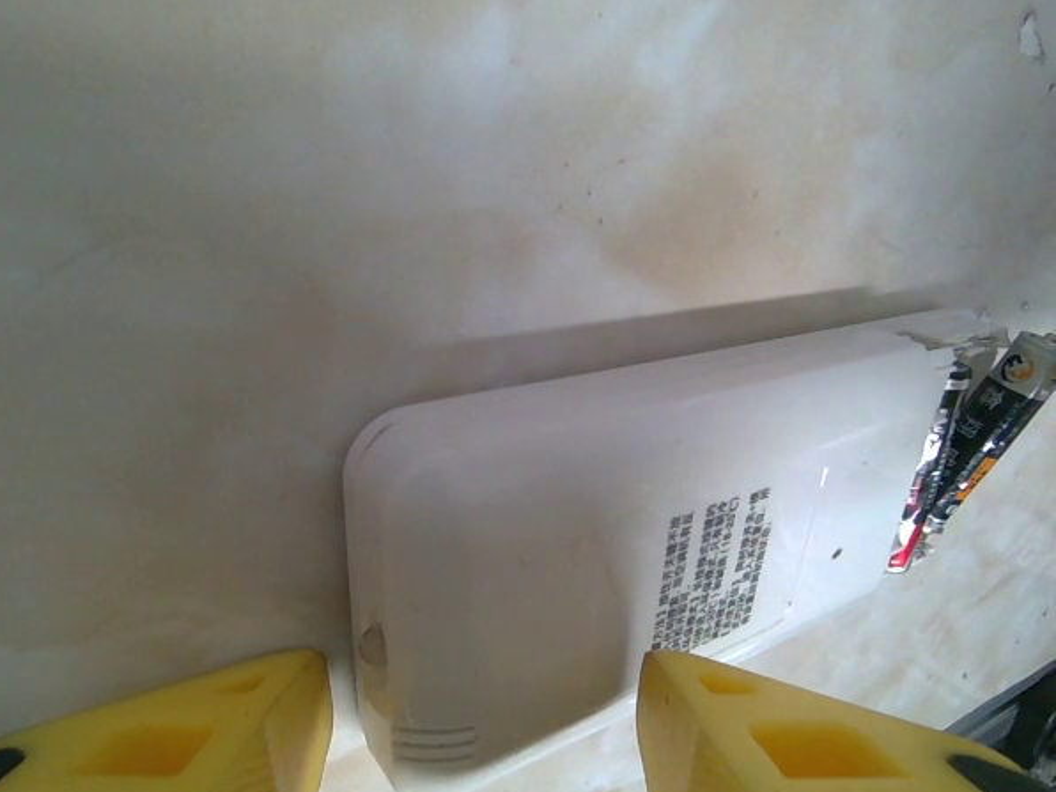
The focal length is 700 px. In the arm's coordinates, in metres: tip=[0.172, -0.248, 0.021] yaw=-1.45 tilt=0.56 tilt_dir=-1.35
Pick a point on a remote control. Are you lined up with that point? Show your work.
Remote control: at (578, 582)
Where the gripper would land: (483, 682)
Error right in the image ≈ 0.008 m
Error up in the image ≈ 0.018 m
Image right, in the arm's axes = (cos(yaw), sin(yaw)) = (cos(-1.45), sin(-1.45)) = (0.121, -0.993)
Image up, in the arm's axes = (-sin(yaw), cos(yaw)) = (0.993, 0.121)
Move = error right · image right + error up · image up = 0.008 · (0.121, -0.993) + 0.018 · (0.993, 0.121) = (0.019, -0.006) m
Goal = tip + move = (0.172, -0.248) + (0.019, -0.006) = (0.191, -0.254) m
Length of the move = √(0.019² + (-0.006)²) = 0.01992 m
Lined up (within 0.02 m)? 0.01992 < 0.02, so yes
